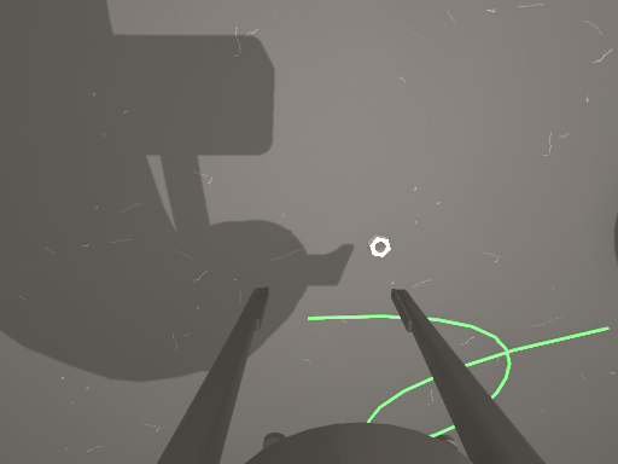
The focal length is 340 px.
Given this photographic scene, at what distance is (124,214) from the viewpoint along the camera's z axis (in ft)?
0.933

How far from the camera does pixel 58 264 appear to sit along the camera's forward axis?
294mm

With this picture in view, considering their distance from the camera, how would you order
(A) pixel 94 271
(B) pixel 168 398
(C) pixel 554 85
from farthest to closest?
(B) pixel 168 398
(A) pixel 94 271
(C) pixel 554 85

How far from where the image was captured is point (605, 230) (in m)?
0.308

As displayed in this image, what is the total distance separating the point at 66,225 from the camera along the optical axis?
285 millimetres

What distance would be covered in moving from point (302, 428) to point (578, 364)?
0.290 meters

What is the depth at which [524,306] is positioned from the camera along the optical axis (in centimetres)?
32.6

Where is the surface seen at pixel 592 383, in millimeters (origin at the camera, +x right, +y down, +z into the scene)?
(294, 158, 356)

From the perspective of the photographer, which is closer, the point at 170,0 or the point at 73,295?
the point at 170,0

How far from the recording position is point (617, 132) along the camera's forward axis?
0.283m

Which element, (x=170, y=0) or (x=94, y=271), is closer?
(x=170, y=0)

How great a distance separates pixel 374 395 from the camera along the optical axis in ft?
1.142

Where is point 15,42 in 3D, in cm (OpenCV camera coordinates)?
(-21.1, -13.6, 24.6)

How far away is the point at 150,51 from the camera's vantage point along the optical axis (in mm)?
251

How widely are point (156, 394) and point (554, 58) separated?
455 millimetres

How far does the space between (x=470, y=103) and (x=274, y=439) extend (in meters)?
0.283

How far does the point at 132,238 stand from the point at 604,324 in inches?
17.73
